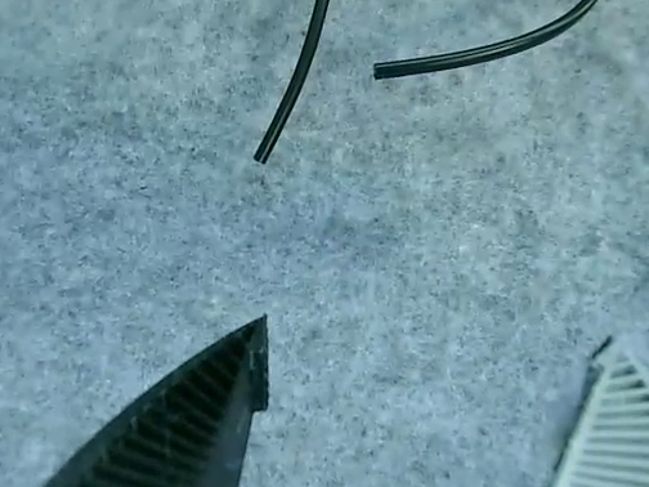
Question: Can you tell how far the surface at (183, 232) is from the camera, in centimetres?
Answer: 15.5 cm or so.

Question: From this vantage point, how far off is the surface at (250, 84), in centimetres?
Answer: Around 16.1 cm.

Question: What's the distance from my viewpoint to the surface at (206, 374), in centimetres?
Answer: Somewhere near 11.0 cm.

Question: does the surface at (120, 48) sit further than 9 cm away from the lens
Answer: yes

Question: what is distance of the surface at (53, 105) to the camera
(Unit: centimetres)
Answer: Maybe 15.3 cm.

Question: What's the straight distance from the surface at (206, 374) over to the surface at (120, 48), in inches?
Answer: That's roughly 3.8 in.

